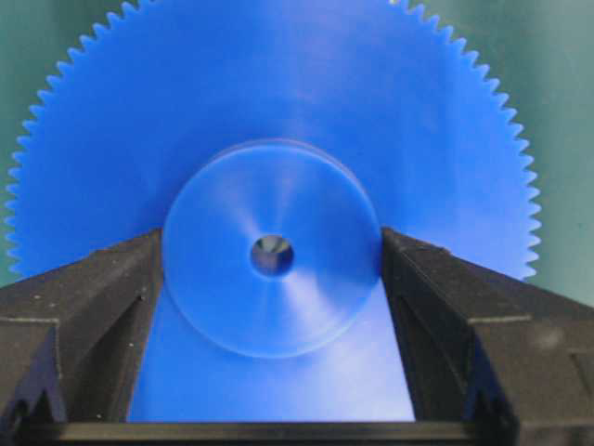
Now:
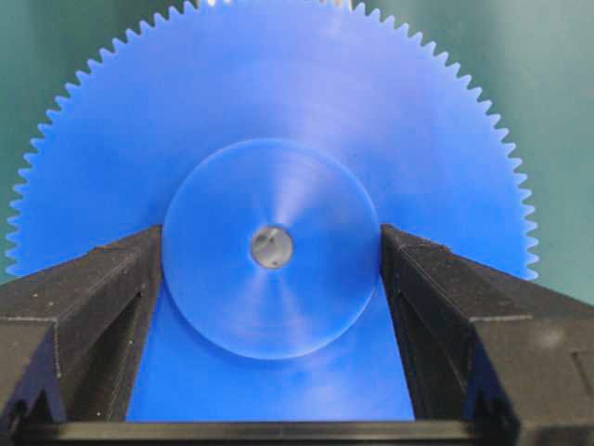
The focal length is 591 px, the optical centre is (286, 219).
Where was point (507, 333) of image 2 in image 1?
on the gripper
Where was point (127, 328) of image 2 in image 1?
on the gripper
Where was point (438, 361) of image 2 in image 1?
on the gripper
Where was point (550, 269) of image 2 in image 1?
hidden
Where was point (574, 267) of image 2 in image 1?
hidden
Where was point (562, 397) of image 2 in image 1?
on the gripper
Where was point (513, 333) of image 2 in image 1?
on the gripper
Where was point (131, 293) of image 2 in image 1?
on the gripper
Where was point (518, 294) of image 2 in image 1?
on the gripper
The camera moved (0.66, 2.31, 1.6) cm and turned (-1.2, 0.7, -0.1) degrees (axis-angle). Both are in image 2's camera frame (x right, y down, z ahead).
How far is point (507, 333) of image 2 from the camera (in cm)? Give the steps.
In image 1: it moves with the camera, so can't triangulate
Depth by eye ≈ 9.3 cm
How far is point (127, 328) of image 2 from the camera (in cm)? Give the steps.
In image 1: it moves with the camera, so can't triangulate
Depth by eye ≈ 14.1 cm
